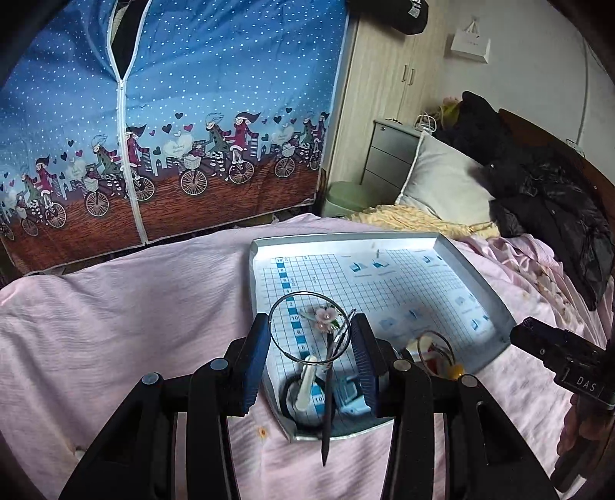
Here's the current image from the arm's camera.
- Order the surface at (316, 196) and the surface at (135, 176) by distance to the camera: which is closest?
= surface at (135, 176)
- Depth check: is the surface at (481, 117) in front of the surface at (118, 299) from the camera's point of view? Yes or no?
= No
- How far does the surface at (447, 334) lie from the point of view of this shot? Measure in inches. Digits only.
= 10
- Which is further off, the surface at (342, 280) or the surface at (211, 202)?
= surface at (211, 202)
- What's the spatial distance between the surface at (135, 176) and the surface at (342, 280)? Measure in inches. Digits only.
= 28
